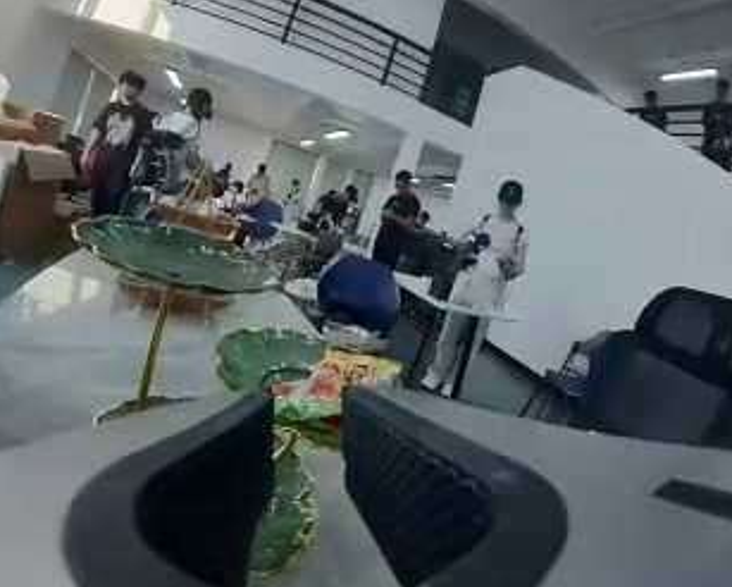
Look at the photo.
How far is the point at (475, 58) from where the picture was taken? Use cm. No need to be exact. 521
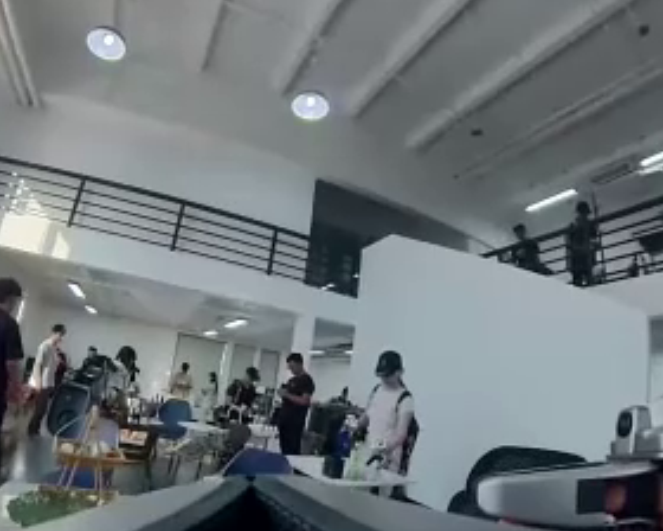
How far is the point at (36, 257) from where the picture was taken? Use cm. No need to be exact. 371
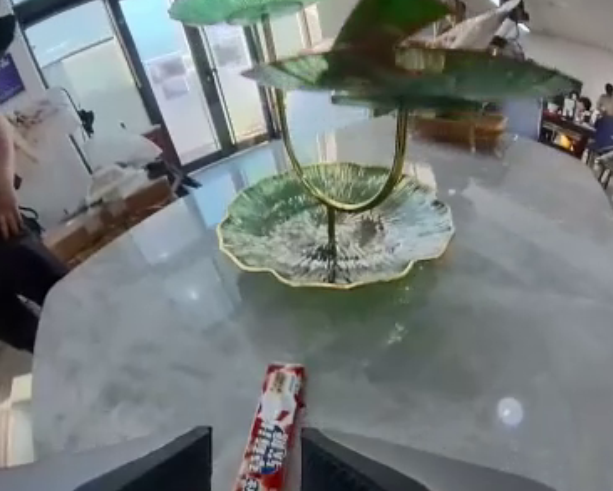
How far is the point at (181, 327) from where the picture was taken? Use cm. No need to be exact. 21
